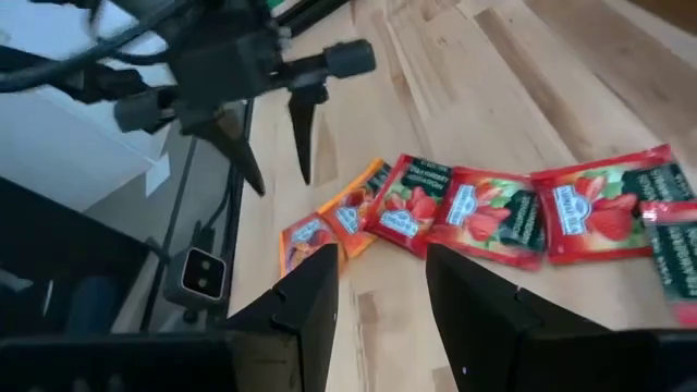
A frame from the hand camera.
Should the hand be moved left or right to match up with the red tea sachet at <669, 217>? Right
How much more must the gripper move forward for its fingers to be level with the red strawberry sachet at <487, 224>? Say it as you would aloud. Twelve centimetres
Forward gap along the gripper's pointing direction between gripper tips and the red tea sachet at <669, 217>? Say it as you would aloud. Eight centimetres
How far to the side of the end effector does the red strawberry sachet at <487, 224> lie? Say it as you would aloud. Right eight centimetres
